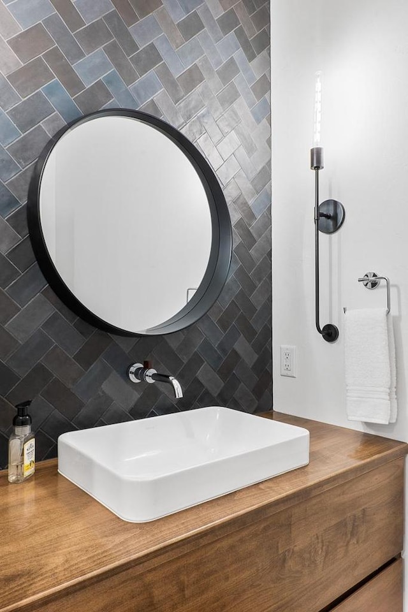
I need the actual distance from the surface at (151,510) to the wall sconce seen at (322,210), not the on-screen one. (in meters) Number only. Answer: 1.07
How much greater is the camera distance to the folded towel seen at (370,366) than to the soap dispenser bottle seen at (21,446)? (in meters) Number only. Answer: 0.29
For the log: distance between the round mirror seen at (129,224) and the soap dispenser bottle seen at (21,446)? (in meters) Number only. Answer: 0.65
Taking depth into account, what's the distance between the surface at (190,28) and the folded towel seen at (370,366)? (in meters) Number only. Answer: 1.11
what is distance of the wall sconce to the camera
(in meters) Number only. Answer: 1.88
Which is the closer of the two, the surface at (151,510) or the surface at (324,407)? Answer: surface at (151,510)
So how far away from us is the black mirror frame in this picture? (in meters) Number only. Answer: 1.88
What depth does the camera see the round mirror at? (in meters) Number only. Answer: 1.69
